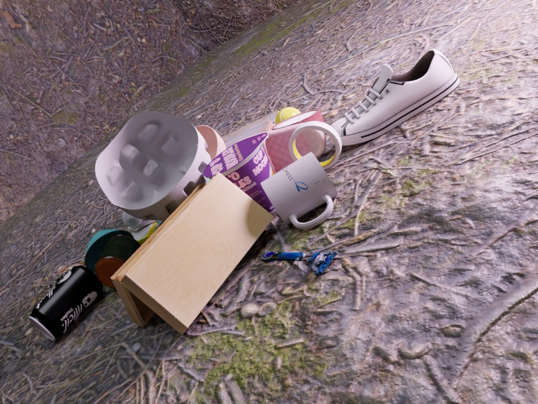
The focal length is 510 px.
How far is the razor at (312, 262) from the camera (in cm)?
75.0
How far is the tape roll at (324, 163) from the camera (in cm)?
94.2
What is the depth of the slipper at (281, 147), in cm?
102.5
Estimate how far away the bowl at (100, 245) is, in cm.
113.8
